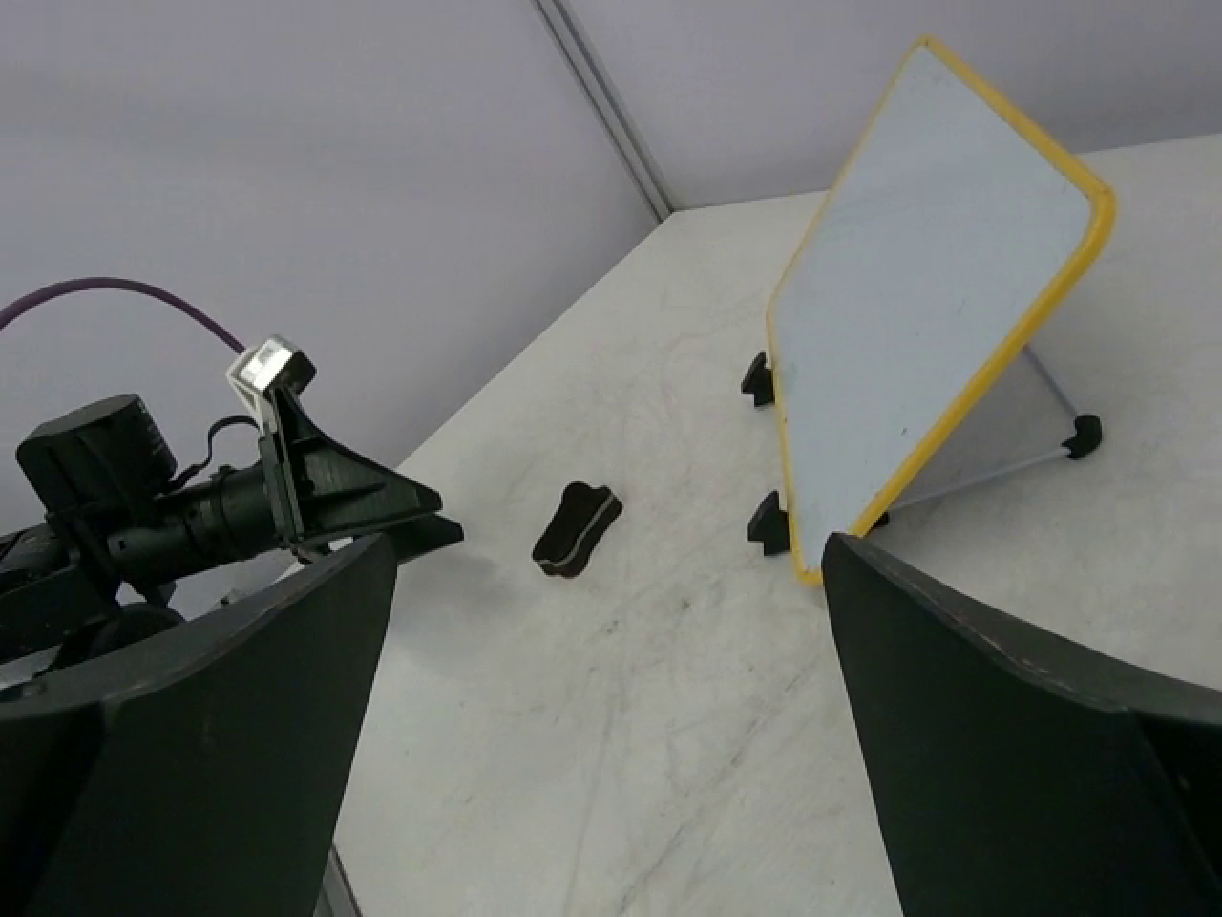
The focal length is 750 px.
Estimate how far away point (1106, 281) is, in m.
0.439
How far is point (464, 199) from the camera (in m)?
0.861
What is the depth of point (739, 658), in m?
0.384
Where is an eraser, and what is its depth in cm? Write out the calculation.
Position in the image: (577, 530)
Edge pixels: (546, 571), (602, 486)
Size in the image = sqrt((602 - 546)^2 + (571 - 486)^2) = 102 px
Real size ≈ 7.3 cm
Depth = focal length * real size / size in the image = 750 * 7.3 / 102 = 53.7 cm
